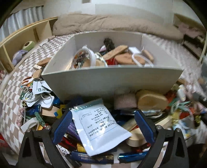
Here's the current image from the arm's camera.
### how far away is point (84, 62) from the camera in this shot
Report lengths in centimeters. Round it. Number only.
20

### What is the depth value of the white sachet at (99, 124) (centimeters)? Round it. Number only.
11

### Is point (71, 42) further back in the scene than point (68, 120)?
yes

